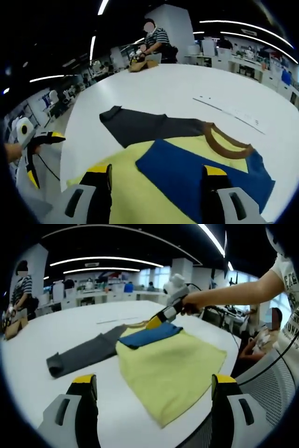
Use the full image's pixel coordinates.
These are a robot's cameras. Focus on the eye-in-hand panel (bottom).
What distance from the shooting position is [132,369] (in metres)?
0.238

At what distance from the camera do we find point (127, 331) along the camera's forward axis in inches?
16.56

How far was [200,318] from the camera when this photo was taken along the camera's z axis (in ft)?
6.978

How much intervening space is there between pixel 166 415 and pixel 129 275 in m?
6.525

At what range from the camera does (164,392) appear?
187mm

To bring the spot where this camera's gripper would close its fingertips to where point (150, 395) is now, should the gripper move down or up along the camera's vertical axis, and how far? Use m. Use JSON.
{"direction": "down", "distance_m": 0.076}

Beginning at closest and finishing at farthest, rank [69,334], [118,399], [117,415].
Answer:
[117,415]
[118,399]
[69,334]

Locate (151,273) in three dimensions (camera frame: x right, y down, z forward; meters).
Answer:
(-0.130, -3.698, 5.211)

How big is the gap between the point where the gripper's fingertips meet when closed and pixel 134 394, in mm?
98

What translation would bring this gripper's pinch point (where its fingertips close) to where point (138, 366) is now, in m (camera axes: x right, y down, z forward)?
(-0.037, 0.035, 0.125)

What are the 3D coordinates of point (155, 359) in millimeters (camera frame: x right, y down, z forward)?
(6, 73, 283)

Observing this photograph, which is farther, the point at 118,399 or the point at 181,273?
the point at 181,273

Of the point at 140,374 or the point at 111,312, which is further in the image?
the point at 111,312

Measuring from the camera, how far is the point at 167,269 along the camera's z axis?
4381mm

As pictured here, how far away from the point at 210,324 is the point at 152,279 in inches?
221.68

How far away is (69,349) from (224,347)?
64.3cm

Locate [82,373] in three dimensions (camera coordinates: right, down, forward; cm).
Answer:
(-18.3, 10.0, 19.2)

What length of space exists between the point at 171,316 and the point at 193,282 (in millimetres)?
5140

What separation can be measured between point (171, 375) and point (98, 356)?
0.218 m

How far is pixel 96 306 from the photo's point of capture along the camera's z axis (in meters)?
0.842

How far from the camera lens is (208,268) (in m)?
3.401

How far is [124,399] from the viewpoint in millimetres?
161

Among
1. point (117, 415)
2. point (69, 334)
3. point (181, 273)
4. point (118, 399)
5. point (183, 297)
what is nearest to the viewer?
point (117, 415)

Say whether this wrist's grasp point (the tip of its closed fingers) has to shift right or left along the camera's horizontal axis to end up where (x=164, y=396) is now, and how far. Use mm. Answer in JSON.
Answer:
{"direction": "right", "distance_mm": 24}

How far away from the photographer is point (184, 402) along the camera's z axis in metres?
0.163

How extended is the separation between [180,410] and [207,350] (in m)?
0.269

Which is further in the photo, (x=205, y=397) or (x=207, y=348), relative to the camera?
(x=207, y=348)
